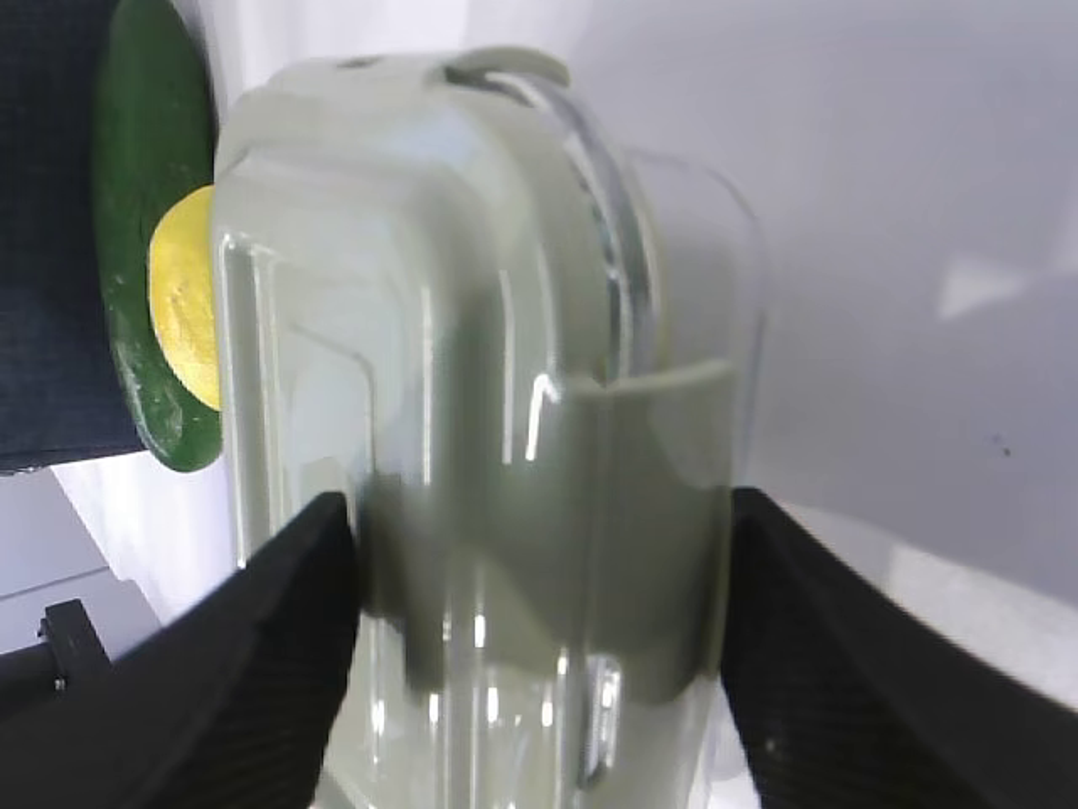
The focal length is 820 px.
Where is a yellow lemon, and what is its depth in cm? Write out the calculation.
Pixel: (181, 285)
Edges: (178, 202), (186, 386)
Apparent size = sqrt((186 - 178)**2 + (386 - 202)**2) = 184 px
Actual size ~ 5.2 cm
Distance from the camera = focal length * actual size / apparent size = 820 * 5.2 / 184 = 23.2 cm
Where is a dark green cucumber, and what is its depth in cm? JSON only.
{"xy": [155, 135], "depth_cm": 28.4}
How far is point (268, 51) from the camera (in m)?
0.259
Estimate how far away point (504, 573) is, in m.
0.096
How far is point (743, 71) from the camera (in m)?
0.128
